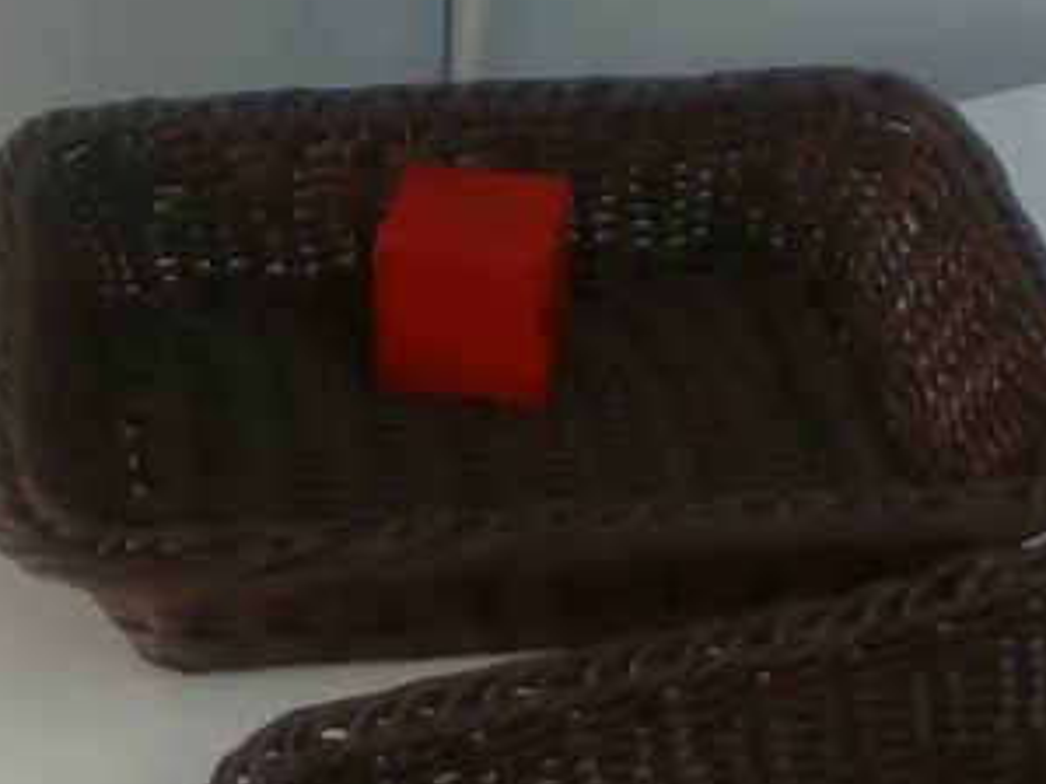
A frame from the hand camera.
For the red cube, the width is 5.4 cm.
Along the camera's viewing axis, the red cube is 59.1 cm out.
